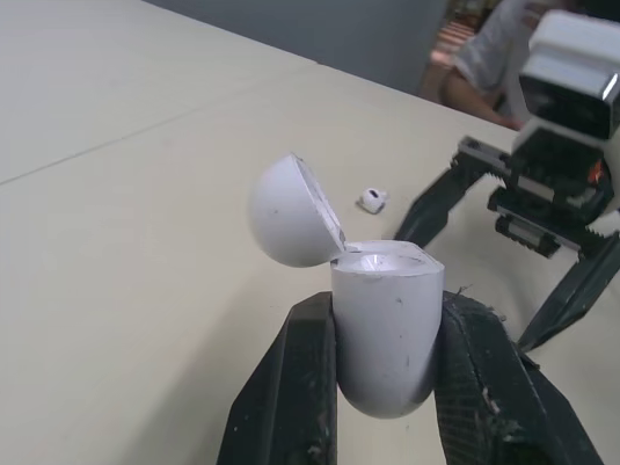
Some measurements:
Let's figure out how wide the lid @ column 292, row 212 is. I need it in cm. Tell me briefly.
About 1.5 cm across.

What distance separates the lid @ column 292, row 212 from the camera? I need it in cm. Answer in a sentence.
It's roughly 8.1 cm from the lens.

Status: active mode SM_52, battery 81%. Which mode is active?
The active mode is SM_52.

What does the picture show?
A black gripper holds an open white earbud case above a pale table, with a white earbud on the table and another robot gripper nearby.

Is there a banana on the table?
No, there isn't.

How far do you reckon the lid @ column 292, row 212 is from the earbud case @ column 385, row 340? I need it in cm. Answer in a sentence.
The distance is about 2.7 cm.

